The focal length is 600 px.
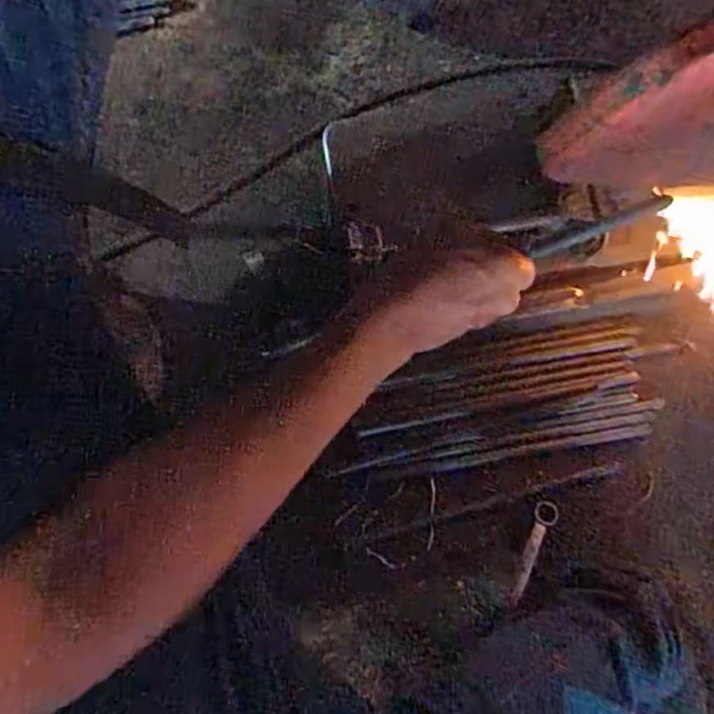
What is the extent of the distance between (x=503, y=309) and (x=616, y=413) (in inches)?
13.53

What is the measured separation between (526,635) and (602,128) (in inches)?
19.31

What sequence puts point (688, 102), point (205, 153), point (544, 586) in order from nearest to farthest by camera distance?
point (688, 102) → point (544, 586) → point (205, 153)

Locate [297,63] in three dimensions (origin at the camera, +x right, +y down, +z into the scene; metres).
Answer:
(-0.073, -0.363, 0.742)

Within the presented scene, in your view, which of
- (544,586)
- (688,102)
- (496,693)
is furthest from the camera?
(544,586)

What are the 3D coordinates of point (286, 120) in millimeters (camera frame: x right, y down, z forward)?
(-86, -286, 728)

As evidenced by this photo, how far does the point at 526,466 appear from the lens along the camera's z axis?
0.657 meters

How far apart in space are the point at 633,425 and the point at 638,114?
0.471 metres

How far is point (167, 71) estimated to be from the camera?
0.730 meters

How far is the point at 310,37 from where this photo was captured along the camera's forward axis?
0.750 metres

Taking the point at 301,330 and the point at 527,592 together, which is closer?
the point at 527,592

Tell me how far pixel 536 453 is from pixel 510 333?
0.134 metres

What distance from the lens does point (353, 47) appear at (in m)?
0.745

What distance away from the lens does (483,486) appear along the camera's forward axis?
65.1 cm

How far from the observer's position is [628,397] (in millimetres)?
668

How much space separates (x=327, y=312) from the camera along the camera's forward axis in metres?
0.677

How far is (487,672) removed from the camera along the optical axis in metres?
0.561

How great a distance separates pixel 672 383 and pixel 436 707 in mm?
421

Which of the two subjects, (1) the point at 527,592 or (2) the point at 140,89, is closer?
(1) the point at 527,592

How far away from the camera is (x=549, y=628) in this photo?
1.942ft

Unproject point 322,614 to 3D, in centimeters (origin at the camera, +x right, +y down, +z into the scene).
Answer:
(-3.2, 23.8, 55.5)

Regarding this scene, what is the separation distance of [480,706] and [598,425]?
310mm

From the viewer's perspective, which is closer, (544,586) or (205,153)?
(544,586)
